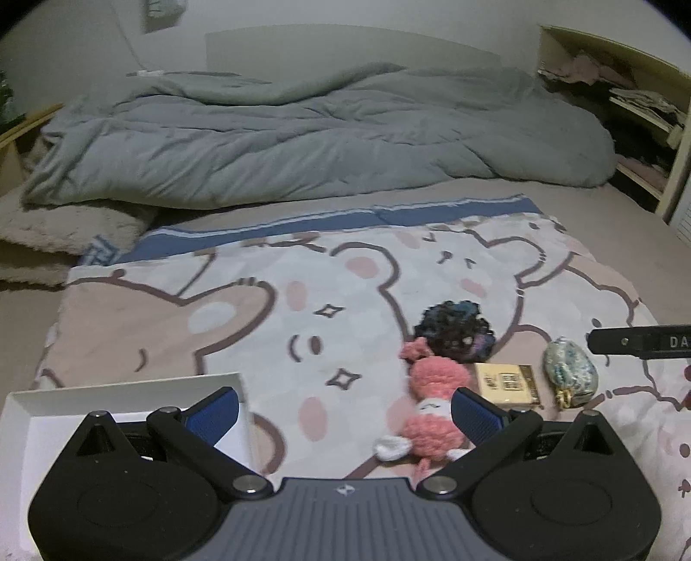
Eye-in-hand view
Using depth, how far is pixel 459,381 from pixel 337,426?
roughly 12.6 centimetres
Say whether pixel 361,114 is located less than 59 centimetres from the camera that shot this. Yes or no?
no
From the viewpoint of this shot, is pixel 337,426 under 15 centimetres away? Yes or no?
no
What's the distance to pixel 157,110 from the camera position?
roughly 54.7 centimetres
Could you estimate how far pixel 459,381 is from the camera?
roughly 29.4 centimetres
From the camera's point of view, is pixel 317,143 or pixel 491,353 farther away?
pixel 317,143
